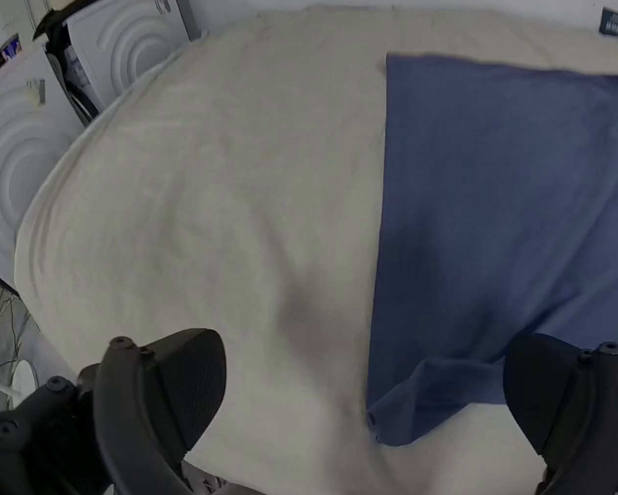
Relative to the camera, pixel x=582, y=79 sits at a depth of 236 millimetres.
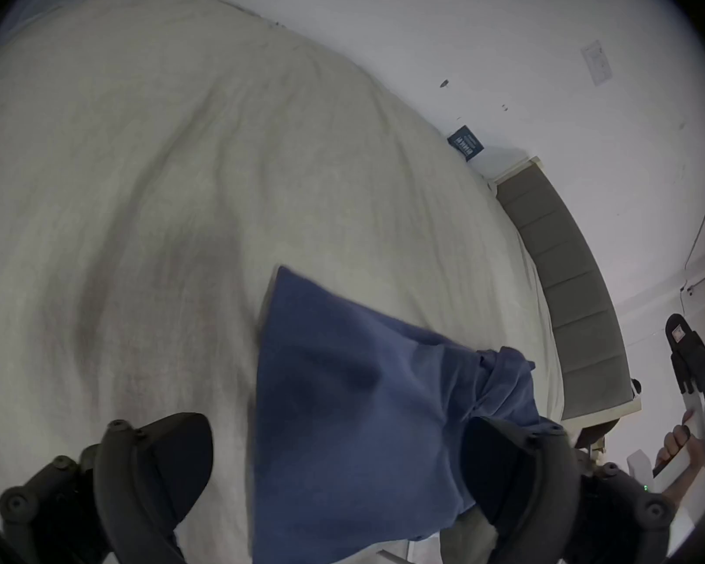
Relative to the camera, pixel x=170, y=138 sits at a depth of 129 millimetres.
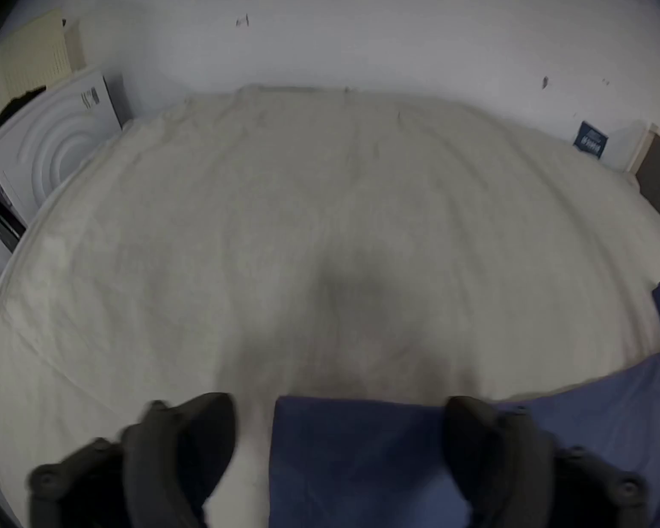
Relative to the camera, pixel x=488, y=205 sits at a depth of 210 millimetres.
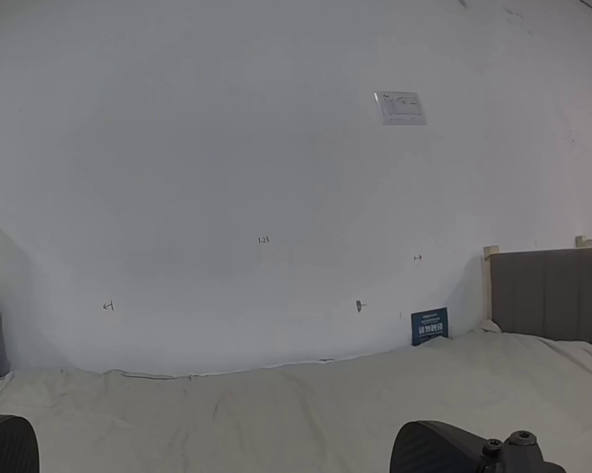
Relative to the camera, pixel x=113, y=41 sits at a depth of 1162 millimetres.
